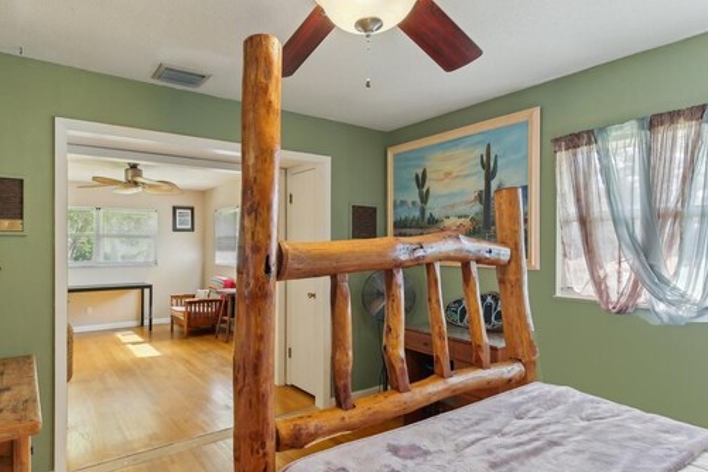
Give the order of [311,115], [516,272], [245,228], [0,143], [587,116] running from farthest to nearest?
[311,115]
[587,116]
[0,143]
[516,272]
[245,228]

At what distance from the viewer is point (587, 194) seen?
2.55 meters

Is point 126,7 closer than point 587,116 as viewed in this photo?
Yes

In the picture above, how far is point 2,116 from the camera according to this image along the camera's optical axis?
206 centimetres

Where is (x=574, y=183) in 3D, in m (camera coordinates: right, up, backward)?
(1.30, 0.32, -2.61)

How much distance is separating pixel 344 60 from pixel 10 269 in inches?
86.2

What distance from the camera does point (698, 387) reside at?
7.20 feet

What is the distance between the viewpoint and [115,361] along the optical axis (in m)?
4.42

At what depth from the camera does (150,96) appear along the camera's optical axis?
256 centimetres

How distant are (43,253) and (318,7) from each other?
204cm

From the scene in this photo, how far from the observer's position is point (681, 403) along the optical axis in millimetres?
2243

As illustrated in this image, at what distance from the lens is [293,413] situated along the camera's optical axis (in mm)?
3277

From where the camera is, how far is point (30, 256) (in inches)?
84.4

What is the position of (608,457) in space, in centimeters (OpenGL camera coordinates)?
(64, -56, -112)

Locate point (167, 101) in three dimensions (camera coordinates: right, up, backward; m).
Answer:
(-1.25, 0.90, -2.63)

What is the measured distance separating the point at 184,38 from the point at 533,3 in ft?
5.46

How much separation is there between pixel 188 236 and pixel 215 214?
69 cm

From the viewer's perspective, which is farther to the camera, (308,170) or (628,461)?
(308,170)

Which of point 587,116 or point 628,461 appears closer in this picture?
point 628,461

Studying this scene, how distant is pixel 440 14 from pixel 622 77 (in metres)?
1.60

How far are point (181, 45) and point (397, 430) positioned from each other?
6.89 ft

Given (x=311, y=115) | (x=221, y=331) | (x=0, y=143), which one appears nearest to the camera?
(x=0, y=143)

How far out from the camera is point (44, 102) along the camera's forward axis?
7.17 feet
